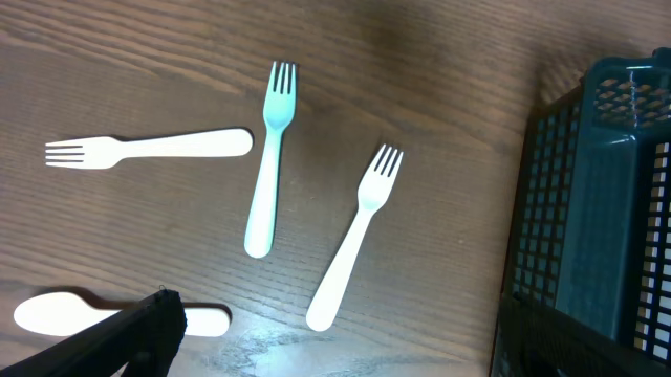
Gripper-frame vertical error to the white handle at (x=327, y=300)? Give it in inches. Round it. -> Shift 5 in down.
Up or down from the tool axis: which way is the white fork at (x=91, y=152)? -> It's down.
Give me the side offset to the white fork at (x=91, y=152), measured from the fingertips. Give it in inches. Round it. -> Roughly 8 in left.
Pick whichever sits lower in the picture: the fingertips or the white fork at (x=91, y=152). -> The fingertips are lower in the picture.
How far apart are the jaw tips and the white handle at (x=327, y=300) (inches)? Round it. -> I estimate 8 in.
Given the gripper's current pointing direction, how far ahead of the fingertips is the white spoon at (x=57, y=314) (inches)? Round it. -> It's 5 in.
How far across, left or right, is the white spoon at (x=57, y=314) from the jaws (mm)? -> I'd say 222 mm left.
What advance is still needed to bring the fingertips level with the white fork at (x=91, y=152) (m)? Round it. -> Still 0.19 m.
